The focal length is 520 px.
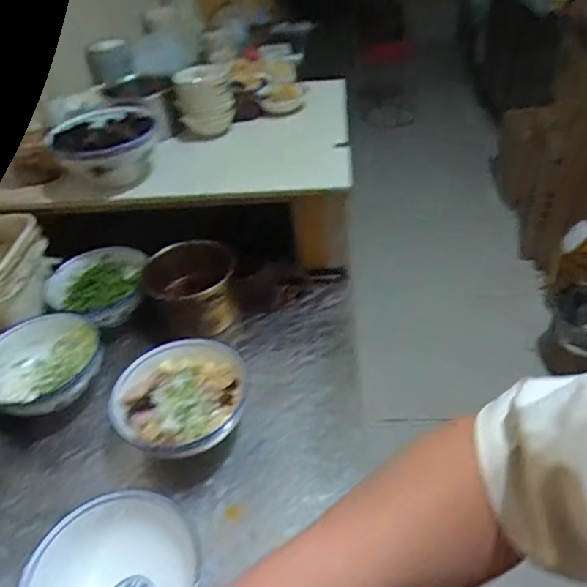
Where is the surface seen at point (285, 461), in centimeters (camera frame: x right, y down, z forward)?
(-1.2, 24.9, 77.3)

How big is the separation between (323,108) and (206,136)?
0.264 m

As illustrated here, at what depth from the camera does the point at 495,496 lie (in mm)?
317

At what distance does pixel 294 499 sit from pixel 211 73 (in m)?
0.867

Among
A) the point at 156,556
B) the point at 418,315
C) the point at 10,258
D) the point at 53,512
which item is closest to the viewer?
the point at 156,556

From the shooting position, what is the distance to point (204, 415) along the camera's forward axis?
76.2 centimetres

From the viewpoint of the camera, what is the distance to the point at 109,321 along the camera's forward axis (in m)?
0.939

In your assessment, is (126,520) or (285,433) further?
(285,433)

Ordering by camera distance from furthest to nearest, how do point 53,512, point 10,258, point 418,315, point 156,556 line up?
point 418,315, point 10,258, point 53,512, point 156,556

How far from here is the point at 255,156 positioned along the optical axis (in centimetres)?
115.4

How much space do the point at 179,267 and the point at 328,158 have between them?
384 millimetres

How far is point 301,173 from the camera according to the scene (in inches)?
45.09

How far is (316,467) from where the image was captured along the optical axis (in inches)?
30.07

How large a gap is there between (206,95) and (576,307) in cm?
135.0

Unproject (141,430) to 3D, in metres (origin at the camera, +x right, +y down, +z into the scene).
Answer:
(-0.222, 0.200, 0.761)

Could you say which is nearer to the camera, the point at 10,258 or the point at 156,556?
the point at 156,556

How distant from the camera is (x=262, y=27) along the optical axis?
6.904 feet

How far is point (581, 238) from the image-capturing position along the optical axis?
1827 millimetres

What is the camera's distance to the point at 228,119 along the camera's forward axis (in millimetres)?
1093

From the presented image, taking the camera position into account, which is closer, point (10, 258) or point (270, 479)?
point (270, 479)

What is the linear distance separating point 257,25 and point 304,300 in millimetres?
1572

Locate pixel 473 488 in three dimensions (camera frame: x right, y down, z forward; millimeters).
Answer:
(115, 125, 333)

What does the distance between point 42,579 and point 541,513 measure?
0.582 m
